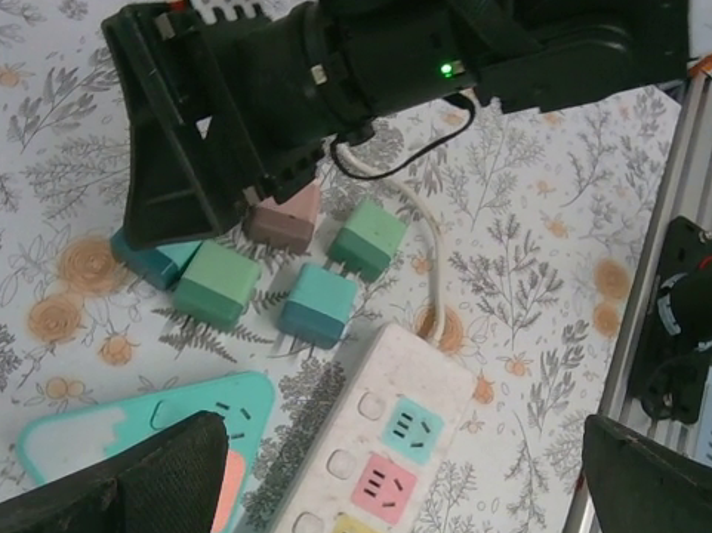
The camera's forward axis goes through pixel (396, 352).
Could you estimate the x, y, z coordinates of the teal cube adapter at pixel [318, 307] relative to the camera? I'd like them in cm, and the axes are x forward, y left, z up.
(37.9, 5.1, 2.9)
